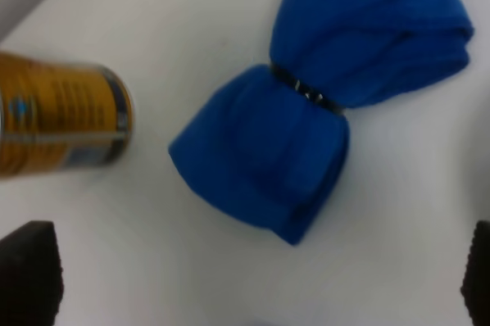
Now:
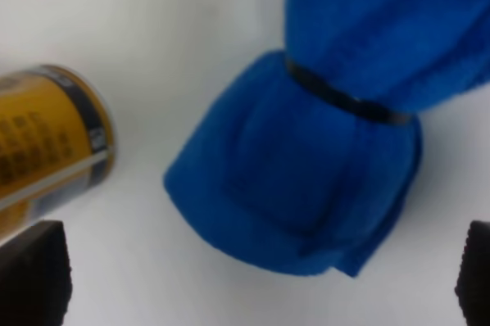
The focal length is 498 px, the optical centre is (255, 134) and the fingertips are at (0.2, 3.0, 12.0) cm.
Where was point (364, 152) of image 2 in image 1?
[309, 125]
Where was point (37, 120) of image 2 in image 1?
[87, 91]
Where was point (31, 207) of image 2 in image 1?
[66, 155]
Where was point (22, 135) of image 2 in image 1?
[76, 96]
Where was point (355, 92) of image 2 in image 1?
[307, 80]
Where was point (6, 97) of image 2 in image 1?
[70, 69]
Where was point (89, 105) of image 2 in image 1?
[121, 96]
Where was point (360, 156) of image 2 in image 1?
[306, 127]
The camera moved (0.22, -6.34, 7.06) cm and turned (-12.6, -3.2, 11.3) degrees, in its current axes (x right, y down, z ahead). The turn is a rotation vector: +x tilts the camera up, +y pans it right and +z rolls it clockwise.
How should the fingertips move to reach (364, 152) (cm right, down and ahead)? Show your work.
In image 1: (309, 125)
Lens distortion: small
With the camera's turn undone = (309, 125) rotated by (12.6, 3.2, -11.3) degrees = (325, 0)
Parallax in y = 0 - 152 = -152 px
Pixels from centre = 0 - 134 = -134 px
Depth = (focal length * move down - pixels from centre * move ahead) / parallax = (498 * (-6.34) - (-134) * 7.06) / (-152) = (-3157.32 - (-946.04)) / (-152) = -2211.28 / (-152) = 14.5 cm
Right of the camera = (x - centre x) * depth / focal length = (364 - 255) * 14.5 / 498 = 3.2 cm
Down from the camera = (y - centre y) * depth / focal length = (152 - 134) * 14.5 / 498 = 0.5 cm
From the fingertips = (right, down, depth) - fingertips = (3.2, 0.5, 14.5) - (0.2, 3.0, 12.0) = (3.0, -2.5, 2.5) cm
Would closing now pinch that exact spot? no
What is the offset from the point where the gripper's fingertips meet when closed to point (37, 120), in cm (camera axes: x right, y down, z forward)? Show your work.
In image 1: (87, 91)
Lens distortion: small
With the camera's turn undone = (87, 91) rotated by (12.6, 3.2, -11.3) degrees = (96, 12)
Parallax in y = 12 - 120 = -108 px
Pixels from centre = 12 - 134 = -122 px
Depth = (focal length * move down - pixels from centre * move ahead) / parallax = (498 * (-6.34) - (-122) * 7.06) / (-108) = (-3157.32 - (-861.32)) / (-108) = -2296 / (-108) = 21.3 cm
Right of the camera = (x - centre x) * depth / focal length = (37 - 255) * 21.3 / 498 = -9.3 cm
Down from the camera = (y - centre y) * depth / focal length = (120 - 134) * 21.3 / 498 = -0.6 cm
From the fingertips = (right, down, depth) - fingertips = (-9.3, -0.6, 21.3) - (0.2, 3.0, 12.0) = (-9.5, -3.6, 9.3) cm
Would closing now pinch that exact spot? no
